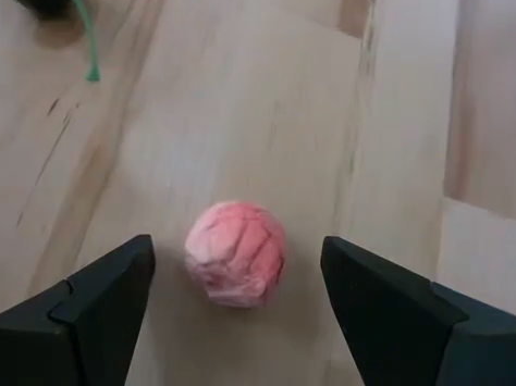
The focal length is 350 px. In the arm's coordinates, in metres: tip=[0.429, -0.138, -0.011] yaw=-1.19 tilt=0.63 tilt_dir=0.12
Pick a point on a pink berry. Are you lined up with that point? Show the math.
Pink berry: at (236, 253)
Where the gripper would land, going straight down: (243, 254)
Gap right in the image ≈ -0.008 m
Gap up in the image ≈ -0.001 m
Image right, in the arm's axes = (cos(yaw), sin(yaw)) = (cos(-1.19), sin(-1.19)) = (0.372, -0.928)
Image up, in the arm's axes = (-sin(yaw), cos(yaw)) = (0.928, 0.372)
Move = gap right * image right + gap up * image up = -0.008 * (0.372, -0.928) + (-0.001) * (0.928, 0.372) = (-0.004, 0.007) m
New position = tip + move = (0.429, -0.138) + (-0.004, 0.007) = (0.425, -0.131) m
Distance to move = sqrt((-0.004)^2 + 0.007^2) = 0.008 m
Lined up (within 0.02 m)? 0.008 < 0.02, so yes
